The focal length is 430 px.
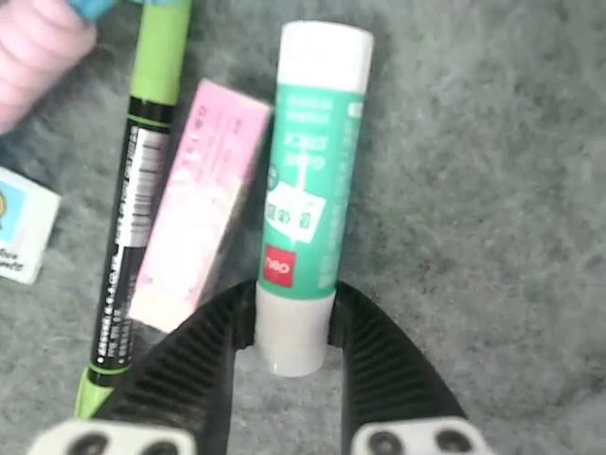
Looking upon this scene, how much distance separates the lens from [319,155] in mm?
93

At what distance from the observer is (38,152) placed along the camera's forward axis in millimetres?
106

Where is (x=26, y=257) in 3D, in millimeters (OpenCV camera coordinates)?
(-76, 8, 113)

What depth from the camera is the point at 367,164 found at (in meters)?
0.111

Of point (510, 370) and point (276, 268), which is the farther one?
point (510, 370)

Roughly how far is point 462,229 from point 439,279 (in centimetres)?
1.6

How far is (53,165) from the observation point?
0.107 metres

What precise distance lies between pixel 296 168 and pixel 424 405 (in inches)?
2.17

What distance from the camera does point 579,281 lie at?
0.405 ft

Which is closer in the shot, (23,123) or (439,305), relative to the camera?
(23,123)

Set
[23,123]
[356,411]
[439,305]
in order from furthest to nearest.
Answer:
[439,305] > [23,123] > [356,411]

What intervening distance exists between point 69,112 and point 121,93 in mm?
14

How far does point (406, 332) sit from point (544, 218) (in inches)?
1.97

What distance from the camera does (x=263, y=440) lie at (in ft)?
0.444

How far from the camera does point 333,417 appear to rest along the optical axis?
0.134 metres

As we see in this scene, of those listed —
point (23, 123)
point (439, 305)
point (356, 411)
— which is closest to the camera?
point (356, 411)

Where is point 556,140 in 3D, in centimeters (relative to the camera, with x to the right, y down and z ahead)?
(6.3, -2.3, 11.1)

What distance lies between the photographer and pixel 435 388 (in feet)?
0.290

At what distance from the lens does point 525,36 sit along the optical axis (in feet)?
0.339

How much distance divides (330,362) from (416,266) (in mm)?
38

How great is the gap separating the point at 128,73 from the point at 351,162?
57mm

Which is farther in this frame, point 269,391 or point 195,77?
point 269,391

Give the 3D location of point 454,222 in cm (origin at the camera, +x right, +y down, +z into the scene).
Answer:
(3.9, -0.2, 11.7)
